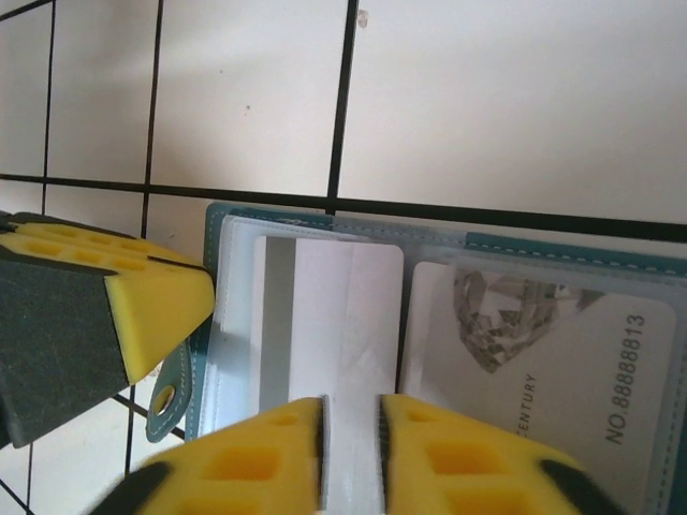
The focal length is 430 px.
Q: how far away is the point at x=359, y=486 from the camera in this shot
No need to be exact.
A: 12 cm
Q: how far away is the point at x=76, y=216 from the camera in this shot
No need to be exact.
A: 22 cm
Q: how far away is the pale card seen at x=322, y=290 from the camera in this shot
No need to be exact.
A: 12 cm
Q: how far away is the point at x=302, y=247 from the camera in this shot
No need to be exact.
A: 13 cm
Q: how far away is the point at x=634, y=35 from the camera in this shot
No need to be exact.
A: 9 cm
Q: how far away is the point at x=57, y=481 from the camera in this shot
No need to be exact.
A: 24 cm
